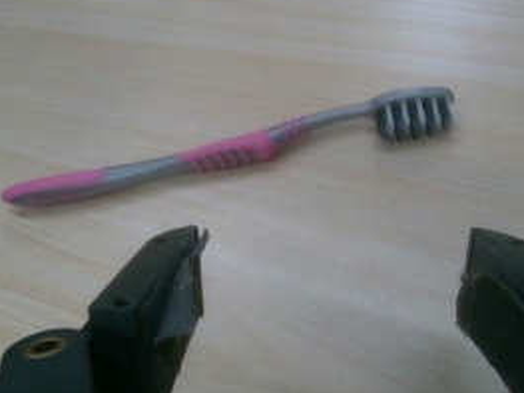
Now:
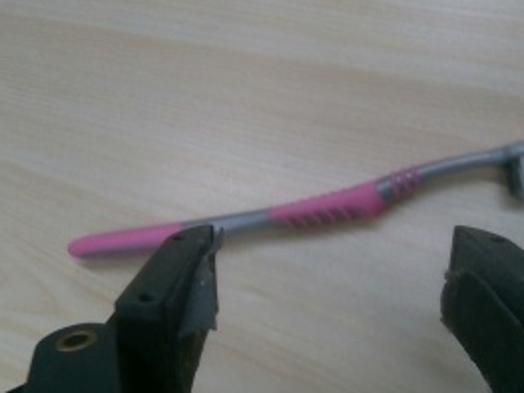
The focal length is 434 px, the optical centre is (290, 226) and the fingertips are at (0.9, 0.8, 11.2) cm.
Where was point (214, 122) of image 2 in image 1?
[144, 97]
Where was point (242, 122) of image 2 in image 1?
[167, 96]
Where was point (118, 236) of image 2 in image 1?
[48, 184]
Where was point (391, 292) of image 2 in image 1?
[282, 219]
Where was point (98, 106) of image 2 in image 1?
[45, 89]
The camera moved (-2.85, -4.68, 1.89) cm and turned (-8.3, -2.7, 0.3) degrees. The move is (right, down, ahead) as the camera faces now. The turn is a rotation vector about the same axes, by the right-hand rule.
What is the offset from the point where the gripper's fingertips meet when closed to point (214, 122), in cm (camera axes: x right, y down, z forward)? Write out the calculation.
In image 1: (144, 97)
Lens distortion: small
Without the rotation = (144, 97) rotated by (8.3, 2.7, -0.3) degrees = (158, 28)
Shift in y = 28 − 122 = -94 px
Pixels from centre = 28 − 226 = -198 px
Depth = (focal length × move down − pixels from centre × move ahead) ÷ shift = (434 × (-4.68) − (-198) × 1.89) ÷ (-94) = (-2031.12 − (-374.22)) ÷ (-94) = -1656.9 ÷ (-94) = 17.6 cm
Right of the camera = (x − centre x) × depth ÷ focal length = (214 − 290) × 17.6 ÷ 434 = -3.1 cm
Down from the camera = (y − centre y) × depth ÷ focal length = (122 − 226) × 17.6 ÷ 434 = -4.2 cm
From the fingertips = (right, down, depth) − fingertips = (-3.1, -4.2, 17.6) − (0.9, 0.8, 11.2) = (-4.0, -5.0, 6.4) cm
Between the fingers? no
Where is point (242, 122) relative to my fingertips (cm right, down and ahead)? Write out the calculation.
In image 1: (167, 96)
Lens distortion: small
Without the rotation = (167, 96) rotated by (8.3, 2.7, -0.3) degrees = (182, 27)
Shift in y = 27 − 122 = -95 px
Pixels from centre = 27 − 226 = -199 px
Depth = (focal length × move down − pixels from centre × move ahead) ÷ shift = (434 × (-4.68) − (-199) × 1.89) ÷ (-95) = (-2031.12 − (-376.11)) ÷ (-95) = -1655.01 ÷ (-95) = 17.4 cm
Right of the camera = (x − centre x) × depth ÷ focal length = (242 − 290) × 17.4 ÷ 434 = -1.9 cm
Down from the camera = (y − centre y) × depth ÷ focal length = (122 − 226) × 17.4 ÷ 434 = -4.2 cm
From the fingertips = (right, down, depth) − fingertips = (-1.9, -4.2, 17.4) − (0.9, 0.8, 11.2) = (-2.8, -5.0, 6.2) cm
Between the fingers? no
